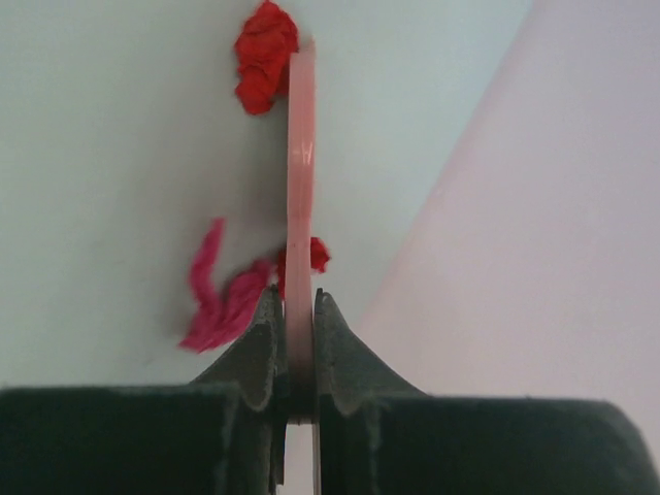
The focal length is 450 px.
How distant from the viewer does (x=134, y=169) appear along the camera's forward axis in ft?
0.609

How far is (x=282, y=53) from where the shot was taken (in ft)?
0.701

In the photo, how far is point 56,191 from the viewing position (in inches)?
6.44

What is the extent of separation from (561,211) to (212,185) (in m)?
0.322

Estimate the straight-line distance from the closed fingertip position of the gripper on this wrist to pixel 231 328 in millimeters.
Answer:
145

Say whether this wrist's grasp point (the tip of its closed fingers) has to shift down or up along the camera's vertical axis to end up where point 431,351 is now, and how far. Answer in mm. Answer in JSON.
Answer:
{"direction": "down", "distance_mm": 84}

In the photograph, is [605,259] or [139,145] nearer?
[139,145]

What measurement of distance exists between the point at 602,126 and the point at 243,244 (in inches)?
13.13

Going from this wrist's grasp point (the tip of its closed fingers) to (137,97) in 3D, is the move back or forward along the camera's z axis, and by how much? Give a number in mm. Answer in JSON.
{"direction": "forward", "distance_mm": 23}

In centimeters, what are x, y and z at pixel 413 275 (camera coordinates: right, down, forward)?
(8.4, 2.9, 45.9)

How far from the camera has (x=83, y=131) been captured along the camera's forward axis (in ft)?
0.531

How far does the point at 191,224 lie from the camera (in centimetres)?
22.5

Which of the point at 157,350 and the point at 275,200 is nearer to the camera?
the point at 157,350

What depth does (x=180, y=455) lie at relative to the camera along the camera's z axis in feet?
0.103

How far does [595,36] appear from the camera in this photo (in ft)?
1.328

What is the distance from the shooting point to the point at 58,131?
15.5 cm

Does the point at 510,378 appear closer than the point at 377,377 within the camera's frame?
No

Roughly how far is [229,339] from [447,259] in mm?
249

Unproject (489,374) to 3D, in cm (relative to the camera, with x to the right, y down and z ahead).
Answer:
(14.7, 11.8, 42.0)

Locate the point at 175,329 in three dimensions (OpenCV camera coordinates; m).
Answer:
(-0.088, 0.047, 0.249)

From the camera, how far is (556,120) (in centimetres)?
40.9

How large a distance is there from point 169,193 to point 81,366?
3.73 inches

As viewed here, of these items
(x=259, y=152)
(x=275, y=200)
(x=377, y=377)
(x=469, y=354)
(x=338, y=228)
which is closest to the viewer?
(x=377, y=377)

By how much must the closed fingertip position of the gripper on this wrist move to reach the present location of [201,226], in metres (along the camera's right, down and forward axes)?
(-0.058, -0.028, 0.081)

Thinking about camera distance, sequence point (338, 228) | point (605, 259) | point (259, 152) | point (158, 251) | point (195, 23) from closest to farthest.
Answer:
point (195, 23)
point (158, 251)
point (259, 152)
point (338, 228)
point (605, 259)

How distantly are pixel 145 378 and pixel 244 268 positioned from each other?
85 millimetres

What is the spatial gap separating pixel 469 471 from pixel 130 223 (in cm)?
19.3
